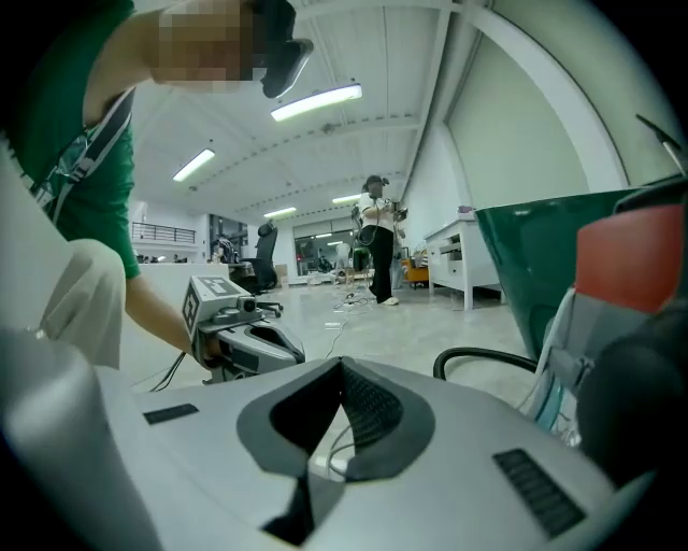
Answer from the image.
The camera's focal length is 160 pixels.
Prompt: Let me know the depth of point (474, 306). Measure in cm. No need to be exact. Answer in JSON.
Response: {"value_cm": 121}

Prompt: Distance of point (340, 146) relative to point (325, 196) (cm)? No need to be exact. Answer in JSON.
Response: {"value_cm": 186}

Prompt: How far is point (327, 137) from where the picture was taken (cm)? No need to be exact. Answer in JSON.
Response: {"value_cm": 223}

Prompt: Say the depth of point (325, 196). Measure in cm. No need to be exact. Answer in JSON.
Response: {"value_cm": 449}

